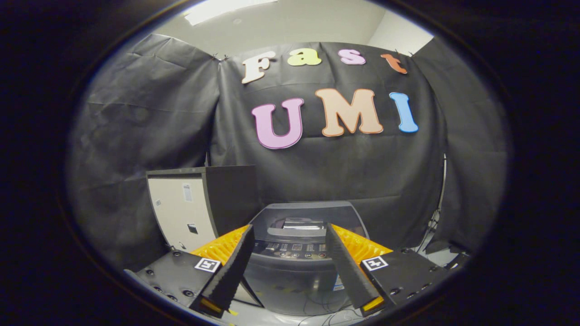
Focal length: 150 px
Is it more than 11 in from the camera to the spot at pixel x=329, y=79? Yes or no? Yes
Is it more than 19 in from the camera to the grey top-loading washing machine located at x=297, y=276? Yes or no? No
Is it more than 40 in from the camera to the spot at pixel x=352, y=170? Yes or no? No
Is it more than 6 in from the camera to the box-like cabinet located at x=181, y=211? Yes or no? Yes
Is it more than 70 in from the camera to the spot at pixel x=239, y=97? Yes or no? No
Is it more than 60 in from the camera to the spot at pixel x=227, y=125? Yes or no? No
